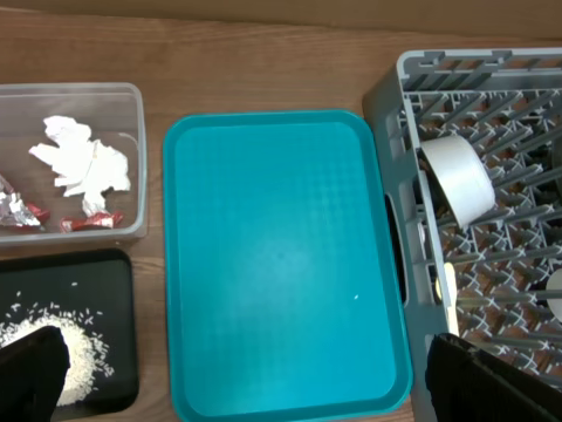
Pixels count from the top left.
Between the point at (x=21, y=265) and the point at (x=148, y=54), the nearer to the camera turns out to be the point at (x=21, y=265).
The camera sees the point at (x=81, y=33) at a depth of 55.4 cm.
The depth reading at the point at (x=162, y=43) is 57.2 cm.
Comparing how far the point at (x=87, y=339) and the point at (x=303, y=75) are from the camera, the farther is the point at (x=303, y=75).
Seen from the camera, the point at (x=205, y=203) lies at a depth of 51.7 cm.
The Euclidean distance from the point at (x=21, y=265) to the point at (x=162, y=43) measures 37.7 cm.
